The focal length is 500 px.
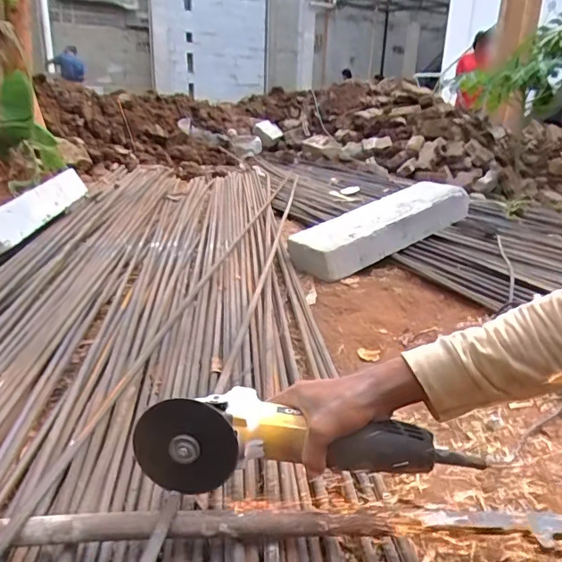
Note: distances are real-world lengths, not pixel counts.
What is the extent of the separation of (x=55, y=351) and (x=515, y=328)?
781mm

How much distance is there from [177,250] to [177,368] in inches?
29.92

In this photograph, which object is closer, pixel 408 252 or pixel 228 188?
pixel 408 252

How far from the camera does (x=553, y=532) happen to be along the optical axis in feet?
1.68

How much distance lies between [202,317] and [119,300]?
252mm

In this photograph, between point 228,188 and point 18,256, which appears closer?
point 18,256

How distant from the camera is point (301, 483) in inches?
19.93

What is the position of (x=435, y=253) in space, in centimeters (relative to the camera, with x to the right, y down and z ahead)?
(48.0, -8.4, 154.9)

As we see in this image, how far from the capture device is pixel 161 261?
4.624 ft

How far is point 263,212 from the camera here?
6.301 ft

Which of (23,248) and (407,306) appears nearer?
(407,306)

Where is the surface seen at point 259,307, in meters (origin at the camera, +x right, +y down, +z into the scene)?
(-0.044, 0.053, 1.003)

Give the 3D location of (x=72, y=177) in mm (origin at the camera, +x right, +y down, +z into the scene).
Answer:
(-758, -378, 1816)

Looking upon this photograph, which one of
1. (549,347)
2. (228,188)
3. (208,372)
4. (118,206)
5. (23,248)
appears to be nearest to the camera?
(549,347)

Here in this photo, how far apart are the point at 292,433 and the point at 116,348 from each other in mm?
497

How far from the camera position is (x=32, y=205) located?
4.846 ft

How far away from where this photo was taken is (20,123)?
2.13 metres

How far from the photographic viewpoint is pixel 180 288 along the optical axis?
1268 mm

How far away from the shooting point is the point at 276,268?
1519 millimetres

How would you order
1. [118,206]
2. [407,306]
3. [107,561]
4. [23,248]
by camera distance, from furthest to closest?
1. [118,206]
2. [23,248]
3. [407,306]
4. [107,561]

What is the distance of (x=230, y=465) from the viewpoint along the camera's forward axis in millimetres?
498

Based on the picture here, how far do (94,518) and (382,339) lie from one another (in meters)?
0.74

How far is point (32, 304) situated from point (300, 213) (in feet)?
3.99
